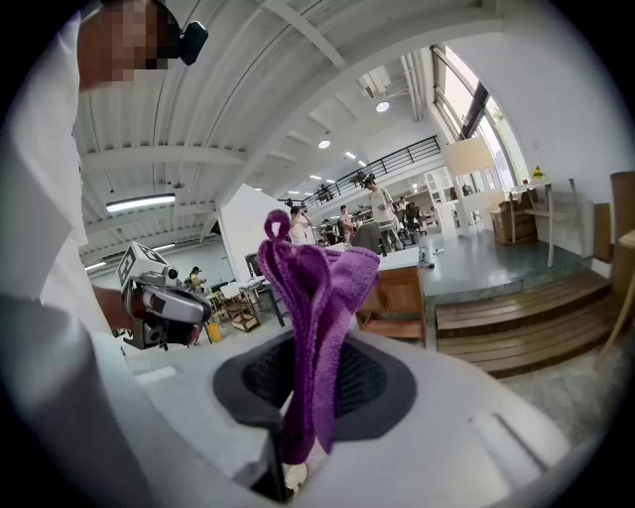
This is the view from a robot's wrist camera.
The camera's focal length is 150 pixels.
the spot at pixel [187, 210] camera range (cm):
285.0
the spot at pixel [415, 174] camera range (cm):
560.3
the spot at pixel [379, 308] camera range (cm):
117.4
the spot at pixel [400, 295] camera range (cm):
104.8
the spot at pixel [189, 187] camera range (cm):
234.4
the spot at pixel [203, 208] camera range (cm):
315.8
